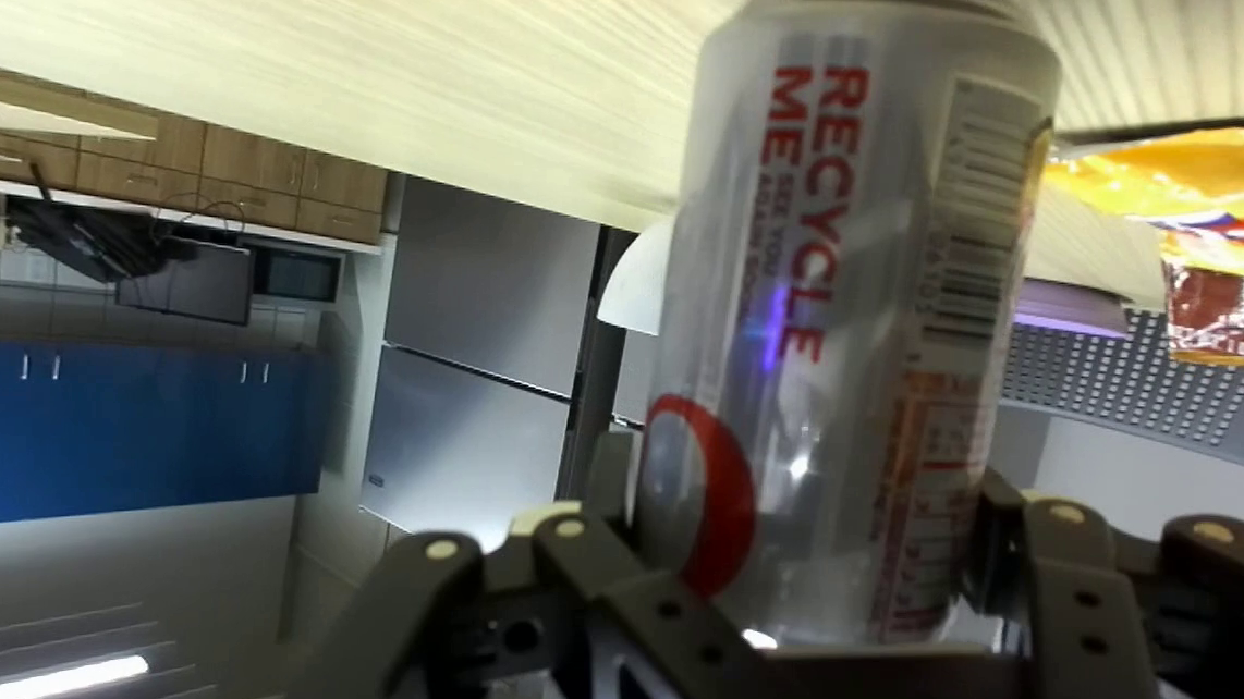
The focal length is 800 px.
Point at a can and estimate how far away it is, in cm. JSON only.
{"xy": [873, 107], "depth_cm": 10.7}
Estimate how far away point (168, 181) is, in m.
3.779
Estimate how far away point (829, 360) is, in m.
0.115
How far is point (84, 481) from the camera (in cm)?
423.3
